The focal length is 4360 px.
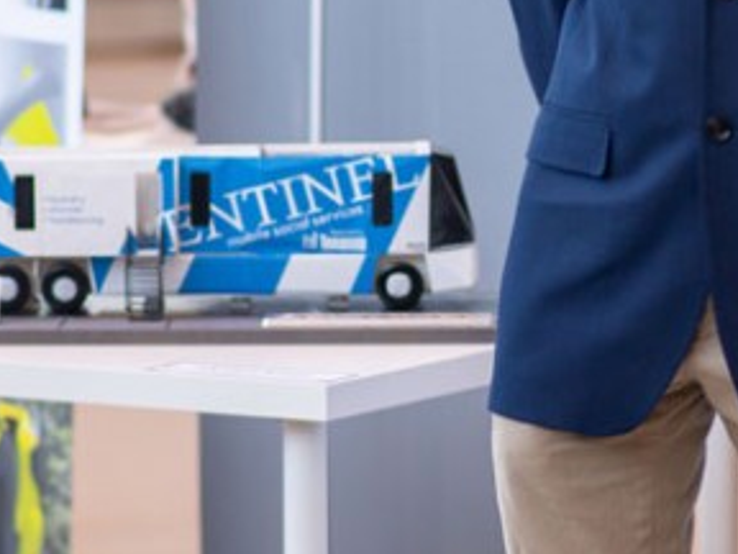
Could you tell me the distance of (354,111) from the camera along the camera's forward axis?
5362 millimetres

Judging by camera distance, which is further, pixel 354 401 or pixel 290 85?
pixel 290 85

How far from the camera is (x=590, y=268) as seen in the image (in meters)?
3.53

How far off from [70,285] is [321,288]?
0.26 metres

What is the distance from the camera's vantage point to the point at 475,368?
4307 mm

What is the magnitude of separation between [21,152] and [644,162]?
1.17 m

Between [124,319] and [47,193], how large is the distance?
151mm

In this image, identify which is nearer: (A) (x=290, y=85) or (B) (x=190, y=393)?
(B) (x=190, y=393)

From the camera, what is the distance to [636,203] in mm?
3493

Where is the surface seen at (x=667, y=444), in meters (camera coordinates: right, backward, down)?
(0.25, -3.64, 0.14)

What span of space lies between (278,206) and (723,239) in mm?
1042

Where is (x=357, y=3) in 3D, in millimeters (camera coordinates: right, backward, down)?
(-14, -5317, -333)

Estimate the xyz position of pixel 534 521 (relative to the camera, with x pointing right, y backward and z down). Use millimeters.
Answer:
(139, -3659, 205)

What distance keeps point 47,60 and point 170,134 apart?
2.19 feet

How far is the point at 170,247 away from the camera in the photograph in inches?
175

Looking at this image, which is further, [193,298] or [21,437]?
[21,437]

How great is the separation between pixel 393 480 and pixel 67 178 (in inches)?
40.1

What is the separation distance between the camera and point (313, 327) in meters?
4.36

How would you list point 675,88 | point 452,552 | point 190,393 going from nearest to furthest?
point 675,88
point 190,393
point 452,552

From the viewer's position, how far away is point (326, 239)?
14.5 feet

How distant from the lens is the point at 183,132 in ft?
20.6

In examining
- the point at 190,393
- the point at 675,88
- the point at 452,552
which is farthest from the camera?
the point at 452,552

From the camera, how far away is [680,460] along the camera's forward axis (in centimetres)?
366
